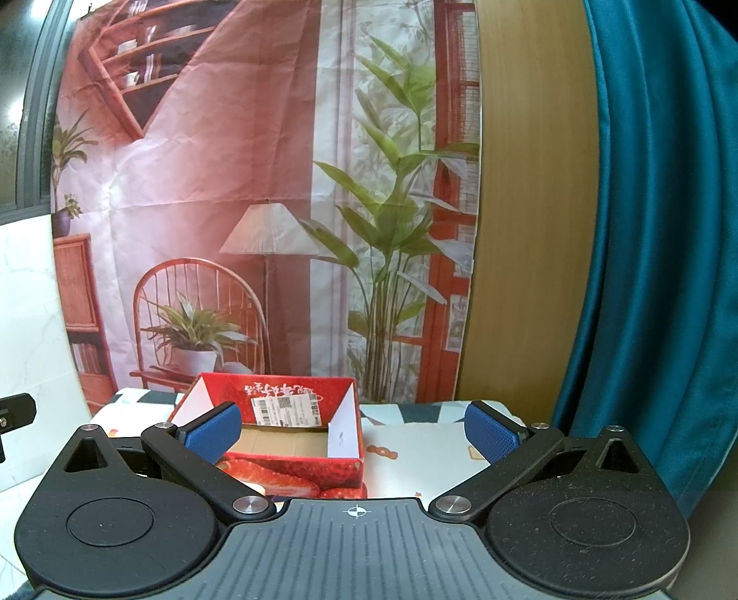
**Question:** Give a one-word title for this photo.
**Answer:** Workspace

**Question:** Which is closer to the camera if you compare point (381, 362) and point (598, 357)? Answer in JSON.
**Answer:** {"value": "point (598, 357)"}

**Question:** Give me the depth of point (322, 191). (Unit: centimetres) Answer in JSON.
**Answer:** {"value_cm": 76.6}

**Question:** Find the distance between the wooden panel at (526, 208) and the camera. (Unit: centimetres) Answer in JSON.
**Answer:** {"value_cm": 71.2}

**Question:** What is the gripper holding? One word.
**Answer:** Nothing

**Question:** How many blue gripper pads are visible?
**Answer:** Two pads

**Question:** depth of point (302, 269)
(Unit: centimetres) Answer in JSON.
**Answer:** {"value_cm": 84.4}

